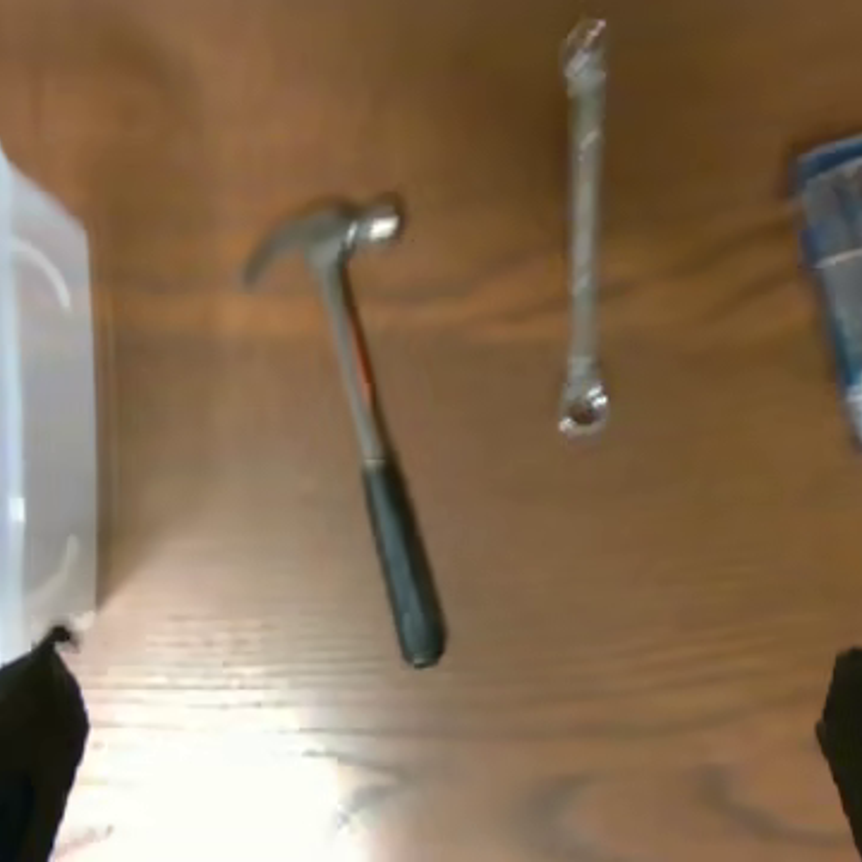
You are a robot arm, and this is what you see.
**After a quarter turn clockwise, is the wrench @ x=585, y=240 above or below the hammer @ x=362, y=432?**
Below

**Rejecting the object shown lower in the frame, which of the hammer @ x=362, y=432 or the wrench @ x=585, y=240 would be chosen?**
The wrench

**Suppose the hammer @ x=362, y=432 gets towed away from the wrench @ x=585, y=240. Which side of the hammer @ x=362, y=432 is at the front, right or left?**
Left

**Using the usual image convention with the origin at the top-left corner, which has a greater row index: the wrench @ x=585, y=240 or the hammer @ x=362, y=432?**
The hammer

